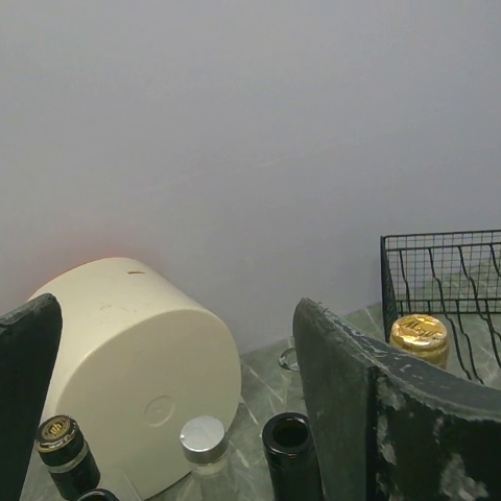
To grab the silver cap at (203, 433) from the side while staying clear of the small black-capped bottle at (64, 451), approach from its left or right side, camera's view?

right

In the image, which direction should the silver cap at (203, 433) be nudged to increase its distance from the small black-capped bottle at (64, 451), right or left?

right

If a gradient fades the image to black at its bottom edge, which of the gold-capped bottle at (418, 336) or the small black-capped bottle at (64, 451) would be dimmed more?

the small black-capped bottle

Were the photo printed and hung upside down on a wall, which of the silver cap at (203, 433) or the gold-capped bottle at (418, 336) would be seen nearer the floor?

the gold-capped bottle

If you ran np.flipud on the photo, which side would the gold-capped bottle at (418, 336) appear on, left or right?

right

